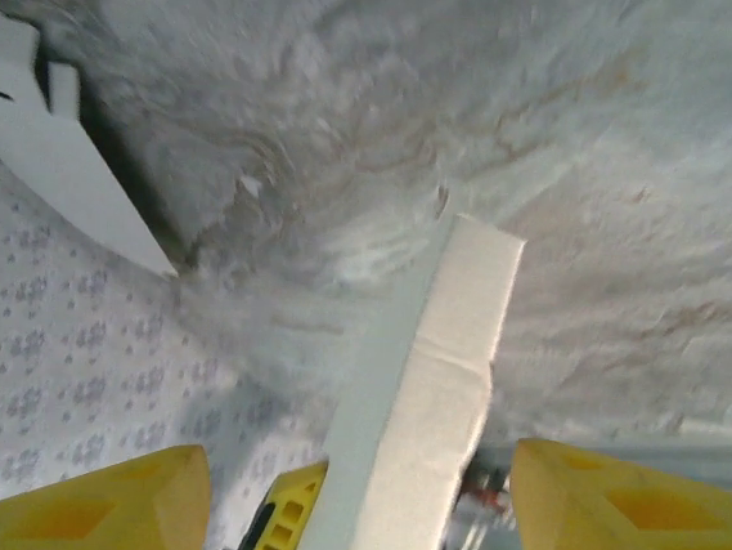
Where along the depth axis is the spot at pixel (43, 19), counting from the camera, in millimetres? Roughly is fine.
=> 327
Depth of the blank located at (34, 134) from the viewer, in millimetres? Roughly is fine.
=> 408
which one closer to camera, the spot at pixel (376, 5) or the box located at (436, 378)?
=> box located at (436, 378)
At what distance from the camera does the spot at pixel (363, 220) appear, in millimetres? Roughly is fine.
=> 300
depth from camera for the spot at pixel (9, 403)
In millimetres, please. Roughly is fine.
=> 718
